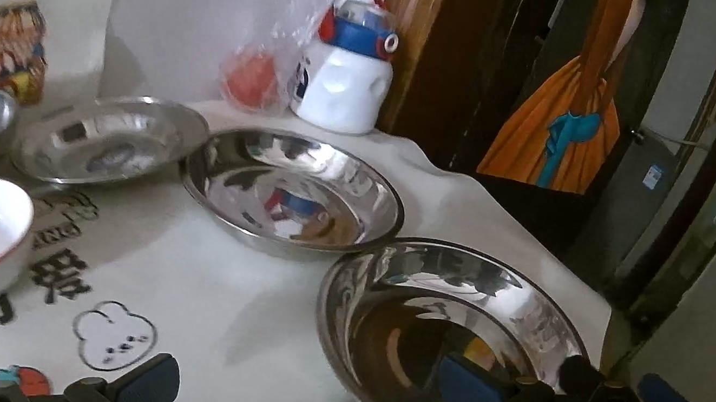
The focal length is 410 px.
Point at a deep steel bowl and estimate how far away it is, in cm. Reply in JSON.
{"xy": [288, 193], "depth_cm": 30.0}
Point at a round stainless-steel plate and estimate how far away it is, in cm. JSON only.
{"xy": [113, 140], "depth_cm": 30.5}
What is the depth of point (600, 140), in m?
0.913
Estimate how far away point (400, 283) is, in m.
0.257
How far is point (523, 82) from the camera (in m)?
0.664
